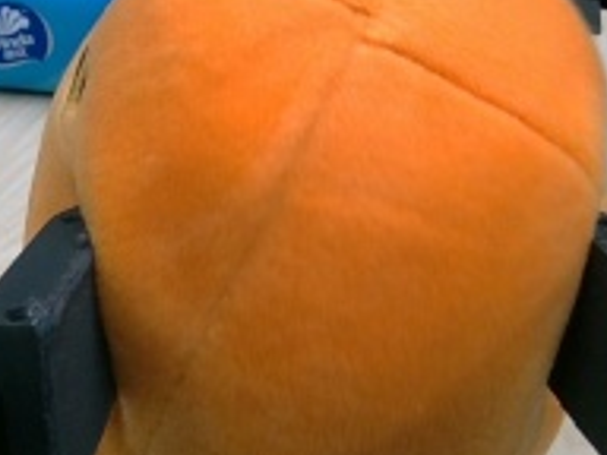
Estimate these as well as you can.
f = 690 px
i need the depth for the spot at pixel column 263, row 216
Use cm. Answer: Roughly 6.9 cm
How far into the scene is the spot at pixel column 207, row 412, counting from the camera, in cm? Answer: Roughly 7.4 cm
How far off is the spot at pixel column 314, row 342 from whoever took this picture, in cm? Answer: Roughly 7.1 cm
Estimate the distance from the camera to the spot at pixel column 349, row 131. Use cm. Answer: Roughly 6.9 cm
Measure how far the spot at pixel column 263, row 216 and the spot at pixel column 207, row 412 are from each other. Use cm. Answer: Roughly 2.3 cm
Roughly how far is the spot at pixel column 4, row 336 from the spot at pixel column 349, row 131 in the actual scene, in cm? Answer: Roughly 3.9 cm
How far from the camera would you say the spot at pixel column 4, row 336 is, in cm? Answer: Roughly 6.5 cm
Can you estimate how far the spot at pixel column 399, row 447 is from the spot at pixel column 428, row 279, in cm? Answer: Roughly 1.9 cm
